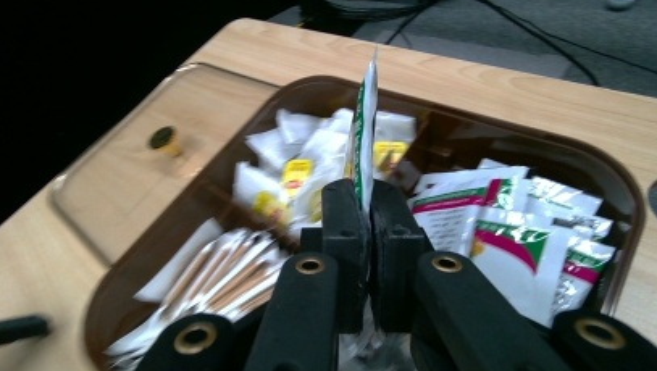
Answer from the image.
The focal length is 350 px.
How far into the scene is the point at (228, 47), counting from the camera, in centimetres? 47.9 centimetres.
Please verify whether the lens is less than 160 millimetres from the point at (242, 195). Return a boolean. False
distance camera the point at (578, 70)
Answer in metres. 1.101 metres.
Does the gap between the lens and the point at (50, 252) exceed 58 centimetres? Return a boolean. False
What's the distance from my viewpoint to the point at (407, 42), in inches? 55.1 inches.
